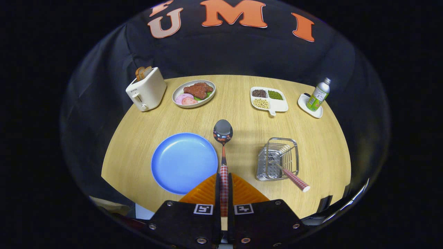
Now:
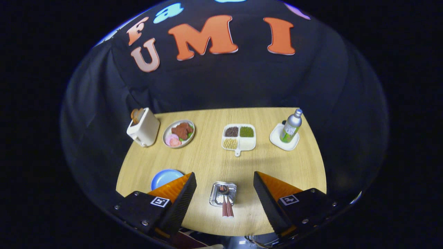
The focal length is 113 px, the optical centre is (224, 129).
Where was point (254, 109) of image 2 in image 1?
[275, 80]
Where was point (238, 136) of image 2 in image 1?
[268, 97]
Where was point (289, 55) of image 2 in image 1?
[309, 41]
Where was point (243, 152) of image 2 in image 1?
[277, 113]
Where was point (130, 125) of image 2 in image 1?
[133, 82]
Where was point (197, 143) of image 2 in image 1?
[219, 103]
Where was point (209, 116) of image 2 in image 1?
[229, 80]
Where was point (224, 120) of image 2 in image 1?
[247, 83]
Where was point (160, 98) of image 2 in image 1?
[166, 66]
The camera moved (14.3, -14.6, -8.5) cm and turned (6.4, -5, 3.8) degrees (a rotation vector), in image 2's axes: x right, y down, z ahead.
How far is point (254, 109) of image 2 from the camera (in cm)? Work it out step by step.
Match in image 1: (275, 80)
Lens distortion: too large to triangulate
Depth ~ 62.7 cm
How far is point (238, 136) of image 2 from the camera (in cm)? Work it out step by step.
Match in image 1: (268, 97)
Lens distortion: too large to triangulate
Depth ~ 49.8 cm
